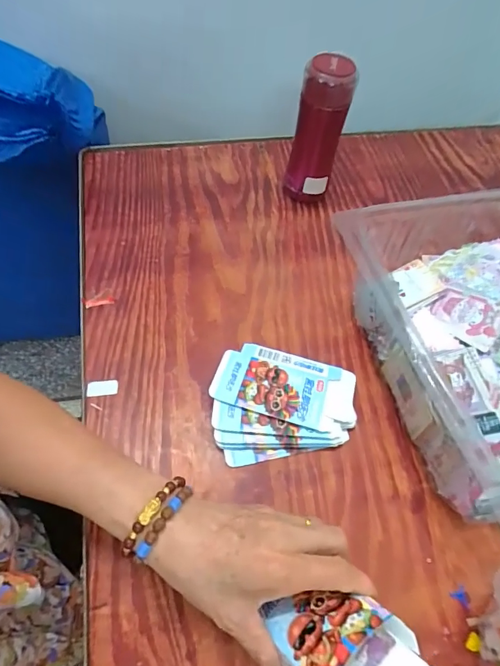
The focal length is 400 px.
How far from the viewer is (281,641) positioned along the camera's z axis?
262 mm

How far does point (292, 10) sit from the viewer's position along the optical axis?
51.5 cm

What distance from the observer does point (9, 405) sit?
30.7 centimetres

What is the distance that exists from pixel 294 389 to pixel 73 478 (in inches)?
9.15

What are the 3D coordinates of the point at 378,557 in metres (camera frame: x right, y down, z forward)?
(0.119, 0.207, 0.367)

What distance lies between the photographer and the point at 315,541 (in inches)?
10.99

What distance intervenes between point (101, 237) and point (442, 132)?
2.130ft

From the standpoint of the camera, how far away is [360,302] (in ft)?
1.593

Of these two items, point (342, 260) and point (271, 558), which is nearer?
point (271, 558)

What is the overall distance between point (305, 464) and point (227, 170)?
51.3cm

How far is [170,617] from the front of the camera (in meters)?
0.333

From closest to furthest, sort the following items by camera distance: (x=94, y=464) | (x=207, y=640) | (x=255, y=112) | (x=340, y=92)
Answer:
(x=94, y=464)
(x=207, y=640)
(x=340, y=92)
(x=255, y=112)

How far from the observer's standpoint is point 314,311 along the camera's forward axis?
0.513 metres

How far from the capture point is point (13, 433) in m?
0.297

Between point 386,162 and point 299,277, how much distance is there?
312 mm

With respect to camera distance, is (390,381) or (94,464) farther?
(390,381)

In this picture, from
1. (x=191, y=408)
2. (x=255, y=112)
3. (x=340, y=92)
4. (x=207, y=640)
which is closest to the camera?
(x=207, y=640)

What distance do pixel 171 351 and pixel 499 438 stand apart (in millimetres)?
354

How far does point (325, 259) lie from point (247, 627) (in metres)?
0.439

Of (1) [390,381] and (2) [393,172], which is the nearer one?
(1) [390,381]

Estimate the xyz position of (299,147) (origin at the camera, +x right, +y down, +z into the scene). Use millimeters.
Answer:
(68, -255, 551)

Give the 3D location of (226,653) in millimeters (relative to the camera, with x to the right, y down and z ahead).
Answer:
(-19, 259, 323)

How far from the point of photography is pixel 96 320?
488 millimetres
